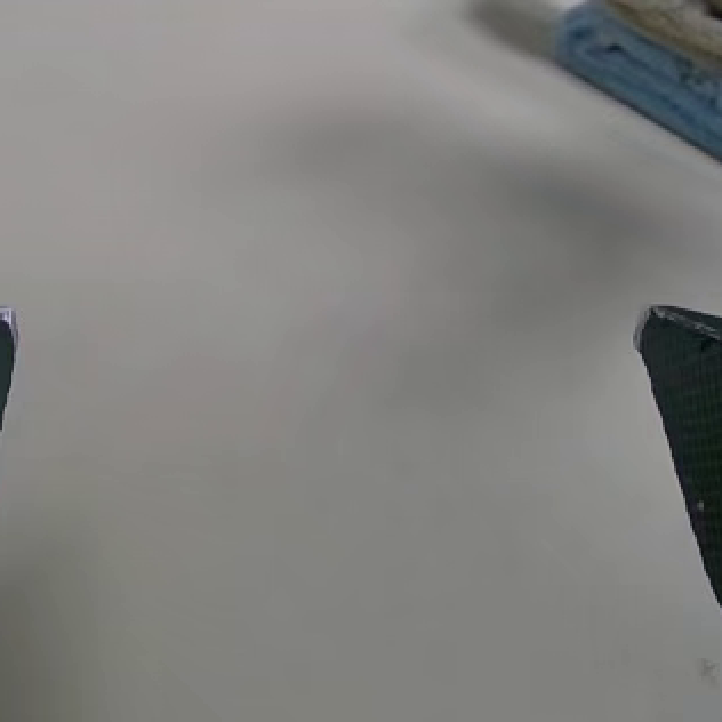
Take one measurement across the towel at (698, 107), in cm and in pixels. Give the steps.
Real size ≈ 3.4 cm
Edge pixels: (683, 138), (716, 73)
Size in pixels = √((716 - 683)² + (138 - 73)²) = 73 px
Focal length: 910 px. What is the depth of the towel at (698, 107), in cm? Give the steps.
Depth = focal length · real size / size in pixels = 910 · 3.4 / 73 = 42.4 cm
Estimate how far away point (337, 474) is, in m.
0.173
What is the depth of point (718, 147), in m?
0.438
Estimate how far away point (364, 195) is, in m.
0.268
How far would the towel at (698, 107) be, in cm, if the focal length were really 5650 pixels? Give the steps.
Depth = focal length · real size / size in pixels = 5650 · 3.4 / 73 = 263.2 cm
